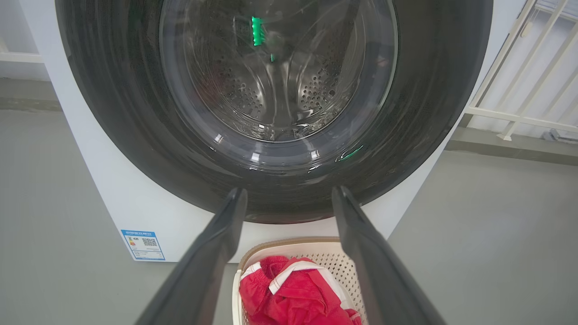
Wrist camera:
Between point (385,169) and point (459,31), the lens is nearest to point (459,31).
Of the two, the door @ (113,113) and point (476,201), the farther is point (476,201).
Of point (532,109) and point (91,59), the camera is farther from point (532,109).
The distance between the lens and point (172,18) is 26.1 centimetres.
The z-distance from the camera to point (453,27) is 23.5 centimetres.
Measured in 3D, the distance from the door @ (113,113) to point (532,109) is 207.6 centimetres.
